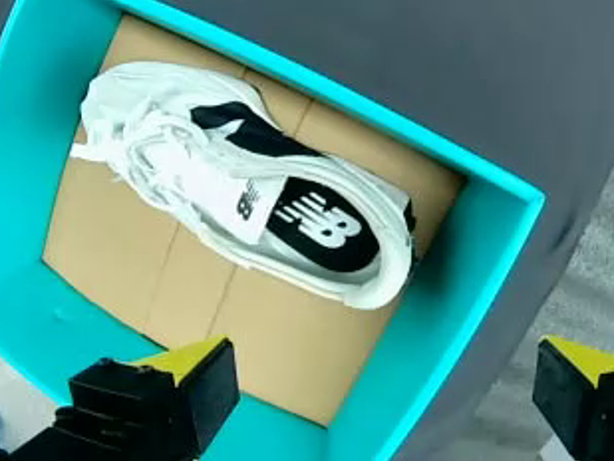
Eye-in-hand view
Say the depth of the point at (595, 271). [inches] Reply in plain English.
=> The point at (595, 271) is at a depth of 13.5 inches.
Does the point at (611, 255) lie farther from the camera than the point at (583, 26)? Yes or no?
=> yes
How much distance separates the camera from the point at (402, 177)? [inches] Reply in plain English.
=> Relative to the camera, the point at (402, 177) sits at a depth of 13.3 inches.
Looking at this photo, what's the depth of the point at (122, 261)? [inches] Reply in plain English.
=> Measured from the camera, the point at (122, 261) is 15.3 inches away.
